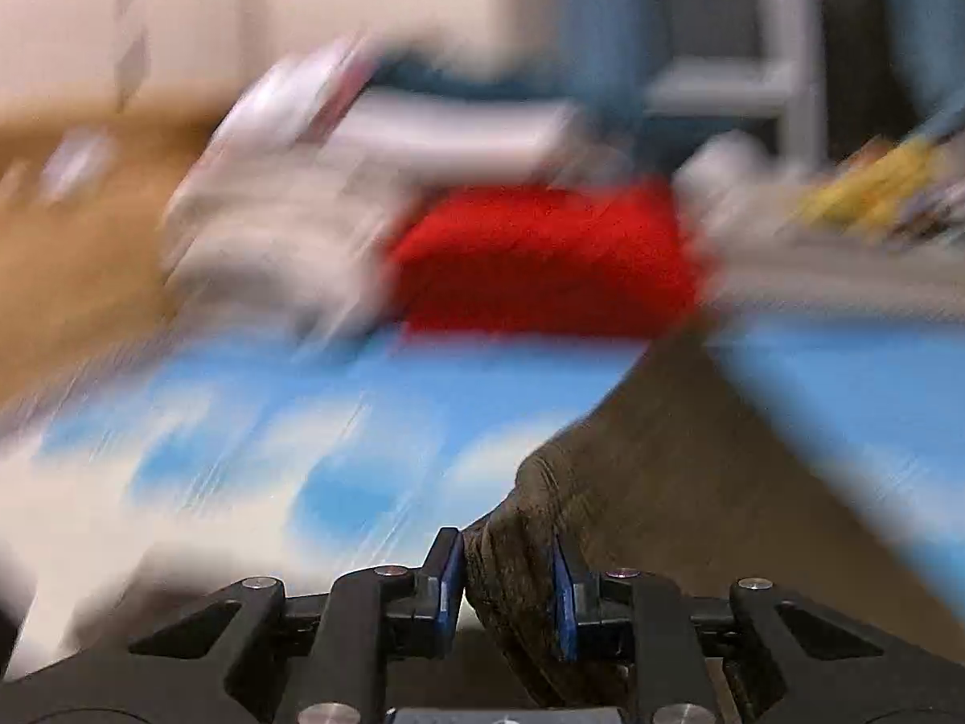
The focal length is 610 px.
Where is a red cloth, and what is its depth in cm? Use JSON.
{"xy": [545, 265], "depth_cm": 96.7}
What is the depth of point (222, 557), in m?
0.550
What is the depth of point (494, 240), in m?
0.967
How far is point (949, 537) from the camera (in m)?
0.474
